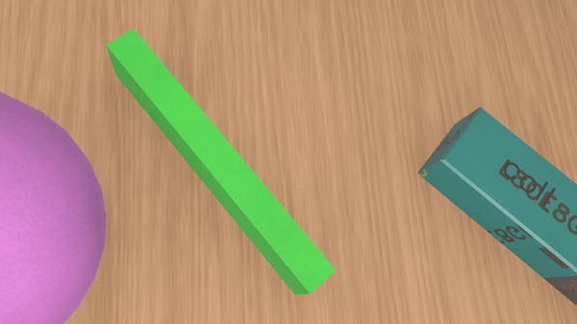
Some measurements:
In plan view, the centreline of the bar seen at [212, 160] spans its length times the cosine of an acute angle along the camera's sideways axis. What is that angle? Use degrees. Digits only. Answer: 49
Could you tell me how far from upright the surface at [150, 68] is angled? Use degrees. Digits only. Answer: 90
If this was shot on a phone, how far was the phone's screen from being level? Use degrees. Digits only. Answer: 21
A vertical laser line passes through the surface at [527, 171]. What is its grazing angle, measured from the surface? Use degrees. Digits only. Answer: 90
